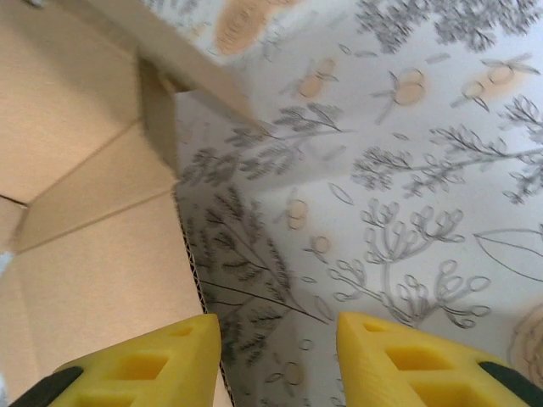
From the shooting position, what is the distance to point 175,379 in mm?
60

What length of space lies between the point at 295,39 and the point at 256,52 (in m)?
0.026

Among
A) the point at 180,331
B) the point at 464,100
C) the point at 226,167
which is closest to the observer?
the point at 180,331

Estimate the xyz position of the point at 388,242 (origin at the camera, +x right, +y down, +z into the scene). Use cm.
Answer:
(4.3, 1.5, 12.4)

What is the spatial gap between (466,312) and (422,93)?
0.264 feet

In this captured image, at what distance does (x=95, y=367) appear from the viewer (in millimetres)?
64

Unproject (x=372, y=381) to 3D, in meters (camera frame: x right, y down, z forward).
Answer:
(0.019, 0.035, 0.064)

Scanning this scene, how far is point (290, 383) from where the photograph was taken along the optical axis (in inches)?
5.39

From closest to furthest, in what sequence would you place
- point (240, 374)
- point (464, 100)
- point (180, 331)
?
point (180, 331), point (464, 100), point (240, 374)

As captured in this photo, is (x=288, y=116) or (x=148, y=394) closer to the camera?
(x=148, y=394)

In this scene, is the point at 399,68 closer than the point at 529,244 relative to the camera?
No

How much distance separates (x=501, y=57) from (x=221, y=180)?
0.441ft

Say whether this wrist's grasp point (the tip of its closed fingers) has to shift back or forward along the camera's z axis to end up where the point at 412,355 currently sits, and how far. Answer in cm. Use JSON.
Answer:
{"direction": "back", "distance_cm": 2.2}

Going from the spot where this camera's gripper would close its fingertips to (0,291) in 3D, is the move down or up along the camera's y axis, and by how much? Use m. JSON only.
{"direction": "down", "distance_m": 0.029}

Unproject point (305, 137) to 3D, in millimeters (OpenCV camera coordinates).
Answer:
(15, -31, 155)

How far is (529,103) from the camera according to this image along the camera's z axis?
0.348 feet

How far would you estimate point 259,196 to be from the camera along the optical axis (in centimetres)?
16.5

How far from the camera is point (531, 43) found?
109 mm

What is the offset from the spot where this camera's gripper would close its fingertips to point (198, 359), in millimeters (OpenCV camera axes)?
(-18, -1, -21)

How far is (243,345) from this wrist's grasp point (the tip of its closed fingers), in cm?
7.0

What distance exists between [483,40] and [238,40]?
0.131 metres

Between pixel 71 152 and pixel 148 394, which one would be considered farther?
pixel 71 152

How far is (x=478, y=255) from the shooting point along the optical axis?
106mm

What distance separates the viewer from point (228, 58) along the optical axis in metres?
0.200

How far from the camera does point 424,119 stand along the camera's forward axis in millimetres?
125

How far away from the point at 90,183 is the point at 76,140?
0.024 meters

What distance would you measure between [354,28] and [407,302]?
12.1cm
